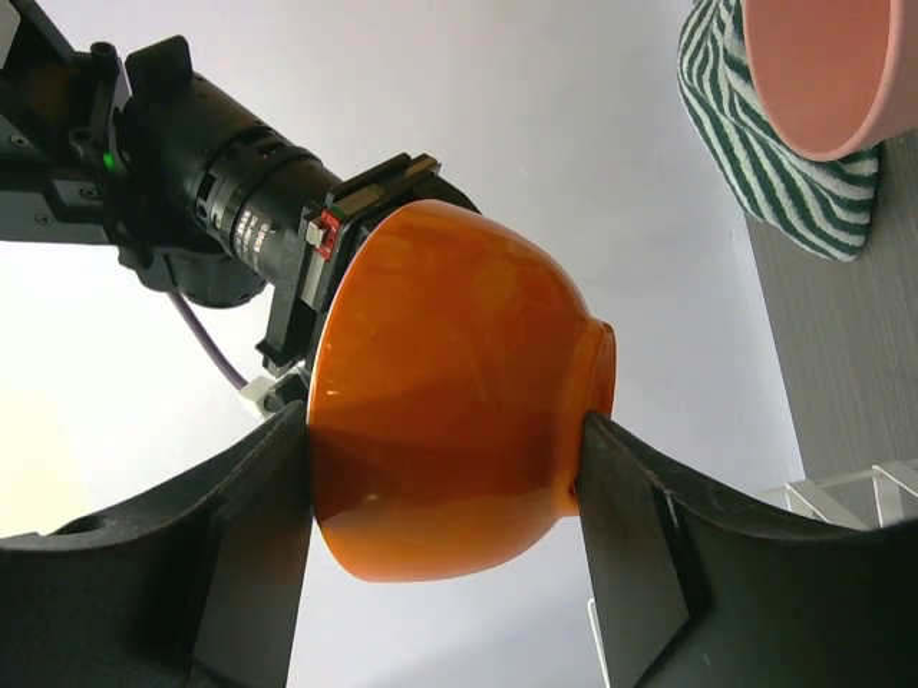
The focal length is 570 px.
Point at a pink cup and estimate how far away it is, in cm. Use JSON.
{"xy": [834, 63], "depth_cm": 20.7}
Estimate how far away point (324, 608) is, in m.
0.763
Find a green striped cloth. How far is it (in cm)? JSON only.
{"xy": [818, 201], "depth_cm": 37.6}
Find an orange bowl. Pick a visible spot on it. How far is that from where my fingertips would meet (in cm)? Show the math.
Where the fingertips would meet: pixel (447, 416), depth ≈ 14.9 cm
Orange bowl: pixel (464, 361), depth ≈ 12.2 cm
Ahead = object depth − fingertip depth = 12.2 − 14.9 = -2.7 cm
Right of the fingertips ≈ 0.4 cm
Down from the fingertips ≈ -1.5 cm
Straight-line distance = √(ahead² + right² + down²) = √((-2.7)² + 0.4² + (-1.5)²) = 3.1 cm
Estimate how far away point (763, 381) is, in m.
0.648
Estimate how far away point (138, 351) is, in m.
0.707
